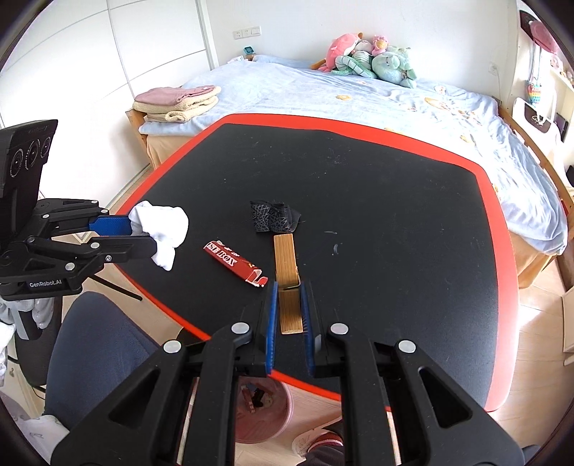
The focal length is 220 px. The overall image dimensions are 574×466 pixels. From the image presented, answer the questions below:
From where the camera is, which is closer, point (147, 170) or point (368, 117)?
point (368, 117)

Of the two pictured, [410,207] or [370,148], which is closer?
[410,207]

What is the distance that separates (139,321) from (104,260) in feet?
2.722

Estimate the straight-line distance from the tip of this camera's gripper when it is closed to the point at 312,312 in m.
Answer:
0.039

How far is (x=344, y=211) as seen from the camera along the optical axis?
12.09 inches

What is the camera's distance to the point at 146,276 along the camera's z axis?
0.880 feet

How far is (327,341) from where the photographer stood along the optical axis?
0.077 meters

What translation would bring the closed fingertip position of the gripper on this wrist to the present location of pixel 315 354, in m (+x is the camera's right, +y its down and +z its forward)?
(0.009, 0.008, -0.058)

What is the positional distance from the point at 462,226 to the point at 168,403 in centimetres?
38.8

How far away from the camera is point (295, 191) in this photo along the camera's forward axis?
0.341 metres

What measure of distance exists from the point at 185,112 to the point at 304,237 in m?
0.755

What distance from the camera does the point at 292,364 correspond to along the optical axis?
0.627ft

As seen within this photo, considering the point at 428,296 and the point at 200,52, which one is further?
the point at 200,52

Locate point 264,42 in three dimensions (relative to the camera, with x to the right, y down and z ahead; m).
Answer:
(-0.180, -1.483, 1.250)

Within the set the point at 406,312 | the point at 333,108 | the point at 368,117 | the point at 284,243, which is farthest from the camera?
the point at 333,108

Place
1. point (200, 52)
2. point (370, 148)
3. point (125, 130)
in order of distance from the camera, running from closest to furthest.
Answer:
point (370, 148)
point (125, 130)
point (200, 52)

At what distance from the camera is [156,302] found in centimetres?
24.3

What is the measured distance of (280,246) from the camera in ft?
0.443

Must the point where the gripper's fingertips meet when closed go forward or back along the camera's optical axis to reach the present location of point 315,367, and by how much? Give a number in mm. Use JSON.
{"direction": "back", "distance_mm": 62}

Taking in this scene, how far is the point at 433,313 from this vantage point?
0.201 meters

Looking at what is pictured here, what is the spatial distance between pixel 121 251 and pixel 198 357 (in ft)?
0.337

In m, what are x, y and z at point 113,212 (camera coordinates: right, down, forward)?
(-1.154, -0.129, 1.133)

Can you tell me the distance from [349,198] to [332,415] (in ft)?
1.981

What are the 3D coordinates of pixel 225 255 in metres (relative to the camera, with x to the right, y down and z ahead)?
(-0.075, 0.028, 0.260)

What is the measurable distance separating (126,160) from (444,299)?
173.9 cm

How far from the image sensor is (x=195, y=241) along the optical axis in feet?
0.981

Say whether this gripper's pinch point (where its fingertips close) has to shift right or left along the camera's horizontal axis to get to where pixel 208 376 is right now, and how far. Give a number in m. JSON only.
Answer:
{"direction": "left", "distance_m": 0.025}
